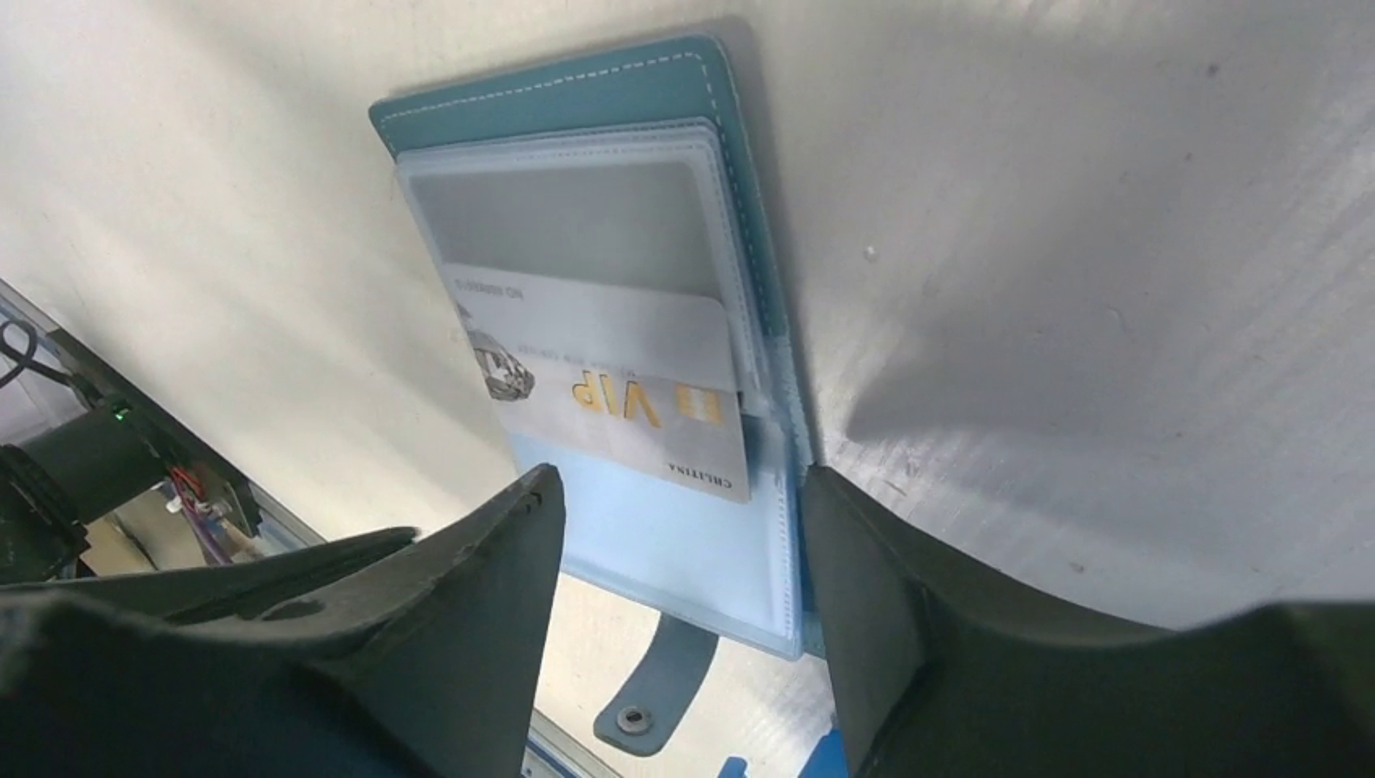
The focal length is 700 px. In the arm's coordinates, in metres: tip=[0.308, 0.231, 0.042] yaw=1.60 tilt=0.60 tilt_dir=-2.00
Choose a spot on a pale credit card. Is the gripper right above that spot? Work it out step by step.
Pale credit card: pixel (603, 357)
Spot straight below the gripper: (718, 439)
Gap right in the image ≈ -0.032 m
Gap up in the image ≈ 0.011 m
Image right, in the arm's axes = (cos(yaw), sin(yaw)) = (cos(1.60), sin(1.60)) = (-0.029, 1.000)
Image up, in the arm's axes = (-sin(yaw), cos(yaw)) = (-1.000, -0.029)
Move = gap right × image right + gap up × image up = -0.032 × (-0.029, 1.000) + 0.011 × (-1.000, -0.029) = (-0.010, -0.032) m
Target = tip + move = (0.308, 0.231) + (-0.010, -0.032) = (0.298, 0.199) m
Length of the move = √((-0.010)² + (-0.032)²) = 0.034 m
Lined up (within 0.02 m)? 0.034 ≥ 0.02, so no
